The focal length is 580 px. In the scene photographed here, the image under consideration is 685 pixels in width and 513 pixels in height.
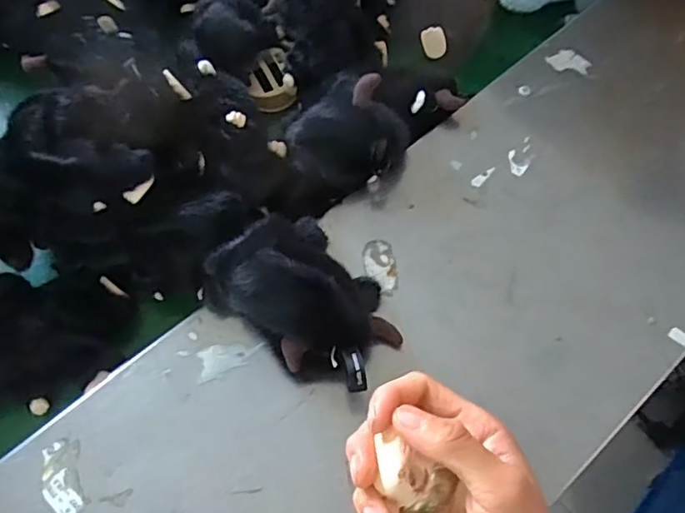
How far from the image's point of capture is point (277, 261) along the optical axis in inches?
14.12

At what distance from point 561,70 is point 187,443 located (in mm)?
410

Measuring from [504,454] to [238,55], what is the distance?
0.361 meters

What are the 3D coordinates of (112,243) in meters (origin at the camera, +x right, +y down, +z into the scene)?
(-0.157, -0.009, 0.398)

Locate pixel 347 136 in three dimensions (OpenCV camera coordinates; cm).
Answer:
(0.3, -8.7, 42.1)

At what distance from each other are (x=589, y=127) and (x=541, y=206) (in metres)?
0.089

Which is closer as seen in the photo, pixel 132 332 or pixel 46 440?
pixel 46 440

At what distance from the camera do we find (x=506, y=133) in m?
0.459

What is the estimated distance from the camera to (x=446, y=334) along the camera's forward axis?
38.8 cm

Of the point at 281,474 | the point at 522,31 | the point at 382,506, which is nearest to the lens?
the point at 382,506

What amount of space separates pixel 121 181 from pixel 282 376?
0.165 m

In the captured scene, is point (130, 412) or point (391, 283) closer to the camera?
point (130, 412)

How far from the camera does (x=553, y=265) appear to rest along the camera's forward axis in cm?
41.0

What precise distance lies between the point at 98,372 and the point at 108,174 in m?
0.132

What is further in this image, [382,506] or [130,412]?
[130,412]

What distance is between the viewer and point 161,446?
0.358 m

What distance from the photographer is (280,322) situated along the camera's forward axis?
35.8 centimetres

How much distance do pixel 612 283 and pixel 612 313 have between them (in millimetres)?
26

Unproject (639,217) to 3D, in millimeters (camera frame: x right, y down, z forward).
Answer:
(224, -29, 440)

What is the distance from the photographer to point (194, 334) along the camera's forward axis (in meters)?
0.392

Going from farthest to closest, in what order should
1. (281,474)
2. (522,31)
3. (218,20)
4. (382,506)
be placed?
1. (522,31)
2. (218,20)
3. (281,474)
4. (382,506)

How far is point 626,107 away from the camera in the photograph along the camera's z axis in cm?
47.1

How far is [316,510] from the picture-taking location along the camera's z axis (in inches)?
13.34
